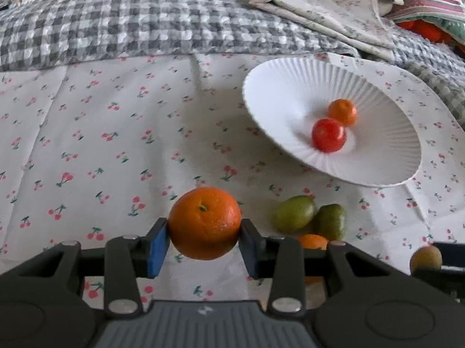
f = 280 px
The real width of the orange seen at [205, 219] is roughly 3.5 centimetres.
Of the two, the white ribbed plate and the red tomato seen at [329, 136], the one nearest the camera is the red tomato.
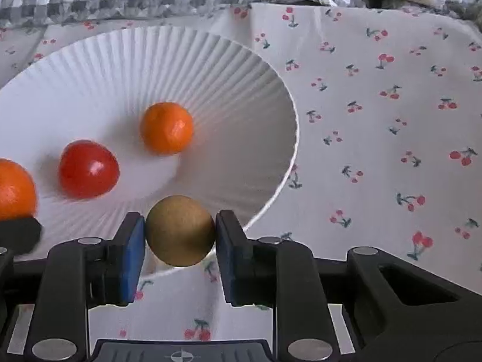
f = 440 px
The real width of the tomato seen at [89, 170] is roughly 3.7 centimetres.
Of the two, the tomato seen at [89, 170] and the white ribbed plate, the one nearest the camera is the tomato.
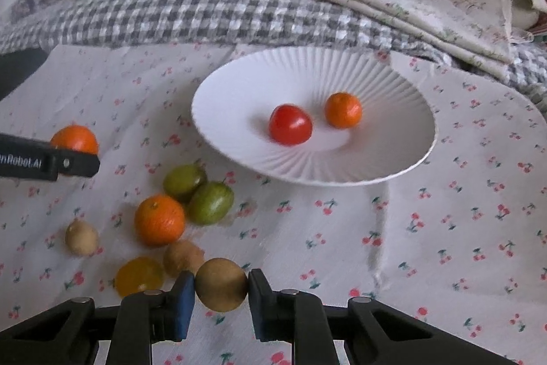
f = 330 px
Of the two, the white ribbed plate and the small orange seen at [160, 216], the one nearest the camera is the small orange.
